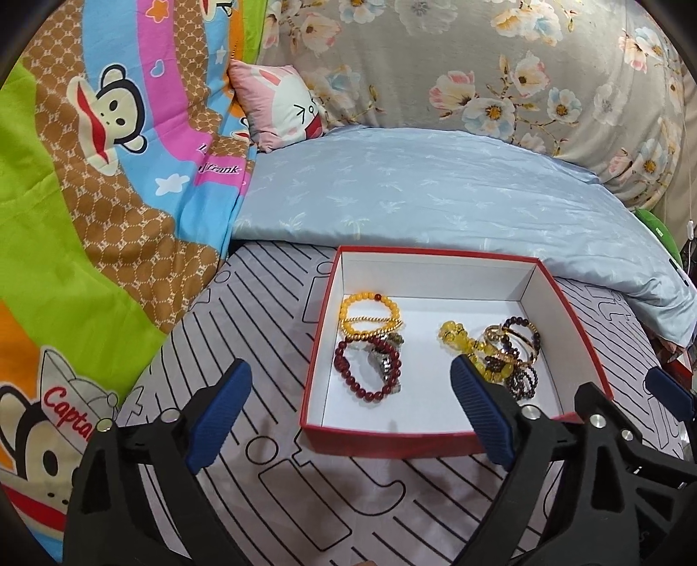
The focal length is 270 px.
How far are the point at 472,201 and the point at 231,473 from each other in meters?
0.507

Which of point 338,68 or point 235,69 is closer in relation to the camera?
point 235,69

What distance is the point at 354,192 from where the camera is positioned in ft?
1.446

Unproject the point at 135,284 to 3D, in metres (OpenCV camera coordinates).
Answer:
(-0.279, 0.003, 0.270)

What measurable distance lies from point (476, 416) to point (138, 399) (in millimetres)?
282

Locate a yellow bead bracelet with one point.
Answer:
[369,306]

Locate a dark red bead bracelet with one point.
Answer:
[366,370]

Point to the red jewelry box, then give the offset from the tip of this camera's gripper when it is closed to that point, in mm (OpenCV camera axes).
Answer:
(392, 442), offset (25, 55, -1)

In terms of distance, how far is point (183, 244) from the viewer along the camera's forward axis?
35.3cm

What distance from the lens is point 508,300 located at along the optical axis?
28.5 centimetres

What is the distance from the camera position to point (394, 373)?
0.200 meters

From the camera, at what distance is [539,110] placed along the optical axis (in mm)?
675

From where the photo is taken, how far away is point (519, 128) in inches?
30.39

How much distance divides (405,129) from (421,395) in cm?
99.0

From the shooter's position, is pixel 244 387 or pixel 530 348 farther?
pixel 530 348

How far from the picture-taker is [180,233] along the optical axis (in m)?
0.352

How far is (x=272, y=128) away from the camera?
704 mm

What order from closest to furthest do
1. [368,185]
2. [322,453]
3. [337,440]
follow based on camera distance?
[337,440] < [322,453] < [368,185]

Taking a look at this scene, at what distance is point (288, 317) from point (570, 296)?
0.375m

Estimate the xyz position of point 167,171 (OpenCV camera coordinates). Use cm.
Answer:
(-31.7, -19.6, 36.1)
